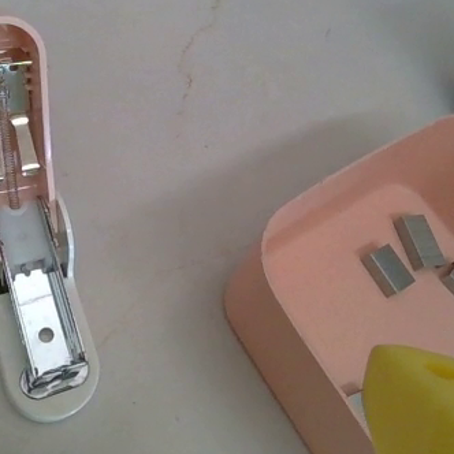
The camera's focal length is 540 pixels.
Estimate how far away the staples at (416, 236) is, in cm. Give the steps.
Physical size ≈ 2.3 cm
Edges: (406, 215), (431, 268)
Size in the image = √((431 - 406)² + (268 - 215)²) = 59 px
Distance = focal length · physical size / size in the image = 540 · 2.3 / 59 = 21.1 cm
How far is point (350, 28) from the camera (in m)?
0.288
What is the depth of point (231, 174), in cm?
21.6
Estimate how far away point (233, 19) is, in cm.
26.4
